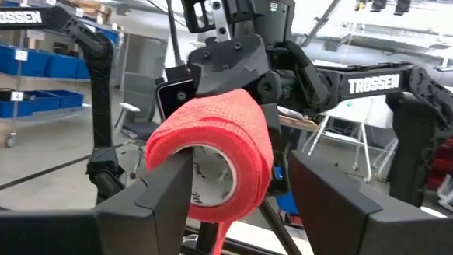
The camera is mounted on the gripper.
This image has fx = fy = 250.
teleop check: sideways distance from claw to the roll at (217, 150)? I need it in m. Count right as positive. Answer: -0.011
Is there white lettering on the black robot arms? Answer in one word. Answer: Yes
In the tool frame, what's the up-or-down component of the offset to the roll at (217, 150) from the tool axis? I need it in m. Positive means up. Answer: +0.011
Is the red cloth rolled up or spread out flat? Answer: It is rolled up, with a loose end hanging down.
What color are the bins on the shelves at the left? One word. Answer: Blue
